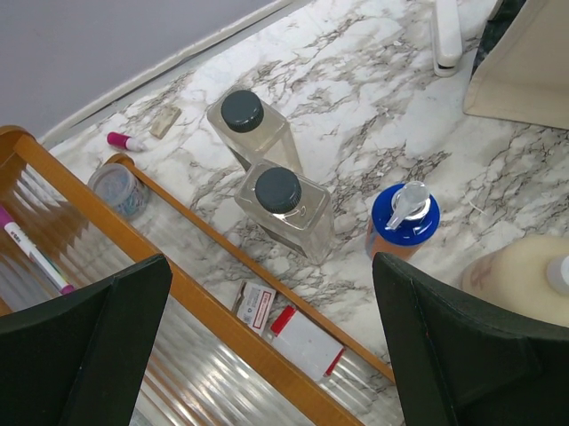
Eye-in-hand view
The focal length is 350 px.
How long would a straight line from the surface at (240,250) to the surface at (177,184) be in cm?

15.2 centimetres

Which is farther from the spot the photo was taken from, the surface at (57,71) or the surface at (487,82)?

the surface at (57,71)

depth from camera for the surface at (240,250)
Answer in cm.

41.6 centimetres

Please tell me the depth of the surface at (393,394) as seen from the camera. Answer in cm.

37.4 centimetres

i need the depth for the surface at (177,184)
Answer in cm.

49.1 centimetres

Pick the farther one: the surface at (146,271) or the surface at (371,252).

the surface at (371,252)

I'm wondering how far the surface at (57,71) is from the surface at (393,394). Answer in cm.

61.3 centimetres

